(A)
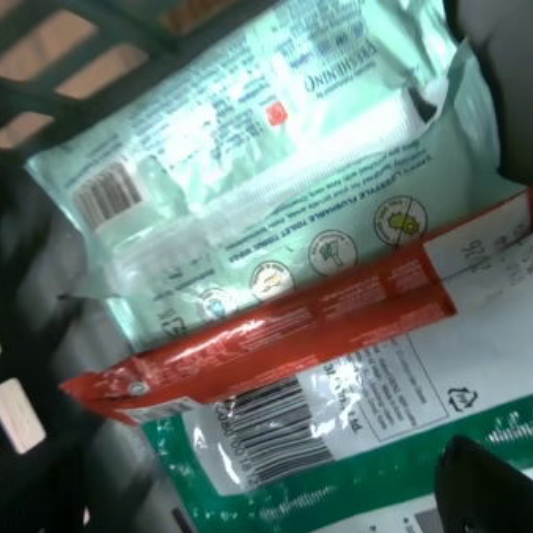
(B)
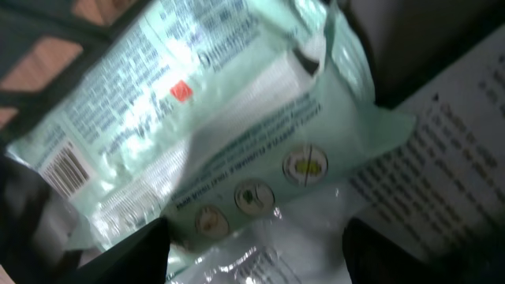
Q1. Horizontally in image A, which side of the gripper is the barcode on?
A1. Left.

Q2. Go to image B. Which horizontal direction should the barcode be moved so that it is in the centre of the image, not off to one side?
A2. Right.

